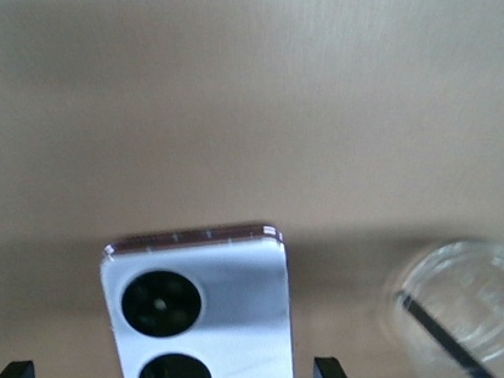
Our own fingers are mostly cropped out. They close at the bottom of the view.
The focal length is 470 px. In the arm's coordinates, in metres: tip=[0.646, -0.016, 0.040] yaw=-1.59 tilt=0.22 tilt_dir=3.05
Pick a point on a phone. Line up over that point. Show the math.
Phone: at (196, 297)
Spot straight below the gripper: (179, 317)
Offset right in the image ≈ 0.007 m
Offset up in the image ≈ 0.009 m
Image right, in the arm's axes = (cos(yaw), sin(yaw)) = (cos(-1.59), sin(-1.59)) = (-0.019, -1.000)
Image up, in the arm's axes = (-sin(yaw), cos(yaw)) = (1.000, -0.019)
Move = offset right * image right + offset up * image up = 0.007 * (-0.019, -1.000) + 0.009 * (1.000, -0.019) = (0.009, -0.007) m
Target = tip + move = (0.646, -0.016) + (0.009, -0.007) = (0.655, -0.023) m
Length of the move = sqrt(0.009^2 + (-0.007)^2) = 0.011 m
Lined up to begin with (within 0.02 m)? 0.011 < 0.02, so yes
